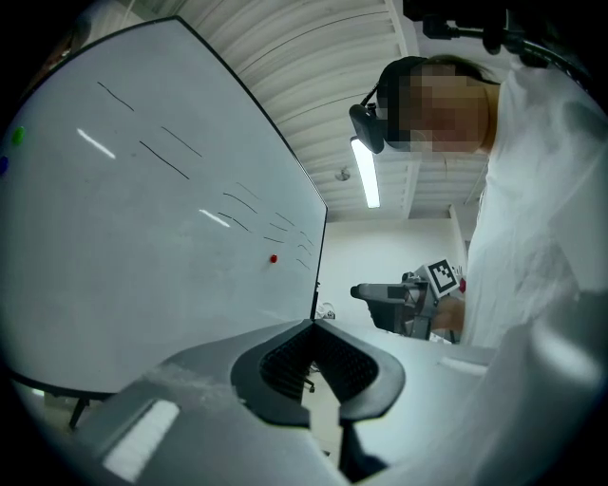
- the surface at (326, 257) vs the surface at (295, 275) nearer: The surface at (295, 275)
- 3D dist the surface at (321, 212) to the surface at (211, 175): 0.76 m
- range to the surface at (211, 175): 0.32 m
